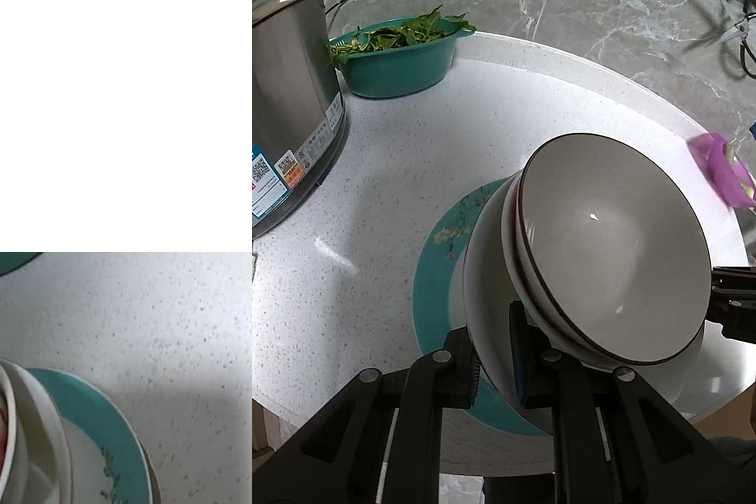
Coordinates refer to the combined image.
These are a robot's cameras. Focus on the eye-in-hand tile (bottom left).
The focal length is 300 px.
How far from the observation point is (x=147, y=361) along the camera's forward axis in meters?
0.224

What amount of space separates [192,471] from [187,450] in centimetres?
1.4

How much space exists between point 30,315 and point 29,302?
0.94 inches

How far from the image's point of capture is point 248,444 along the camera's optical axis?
0.575ft

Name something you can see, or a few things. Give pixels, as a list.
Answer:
- teal floral plate (117,475)

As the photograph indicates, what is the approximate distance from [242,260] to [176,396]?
0.179 m

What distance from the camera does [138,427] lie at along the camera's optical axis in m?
0.194

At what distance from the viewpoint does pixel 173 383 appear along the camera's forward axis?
0.208 m

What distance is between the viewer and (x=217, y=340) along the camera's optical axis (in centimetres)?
22.1

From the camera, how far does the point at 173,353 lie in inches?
8.73

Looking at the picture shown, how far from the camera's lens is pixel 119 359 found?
0.232 m

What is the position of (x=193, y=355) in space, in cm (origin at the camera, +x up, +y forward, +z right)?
(1.9, 21.7, 5.1)

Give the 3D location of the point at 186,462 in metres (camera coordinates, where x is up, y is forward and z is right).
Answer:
(-0.049, 0.176, 0.039)

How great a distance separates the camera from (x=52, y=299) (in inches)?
11.82

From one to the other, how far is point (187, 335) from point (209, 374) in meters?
0.039

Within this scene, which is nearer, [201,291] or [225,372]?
[225,372]

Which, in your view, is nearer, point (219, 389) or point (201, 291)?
point (219, 389)

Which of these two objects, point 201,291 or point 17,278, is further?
point 17,278
